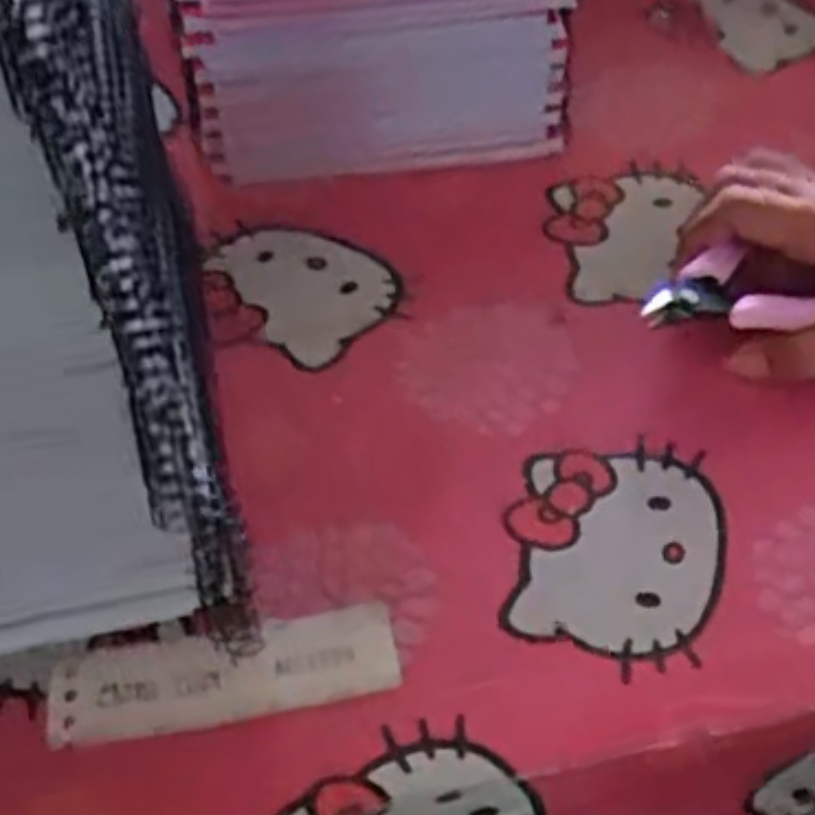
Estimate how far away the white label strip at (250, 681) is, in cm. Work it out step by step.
Edges: (45, 709), (399, 650)
Actual size ~ 11.3 cm
Size in pixels = sqrt((399 - 45)**2 + (709 - 650)**2) = 359 px
Focal length ~ 1270 px
Distance from the camera = focal length * actual size / size in pixels = 1270 * 11.3 / 359 = 40.0 cm
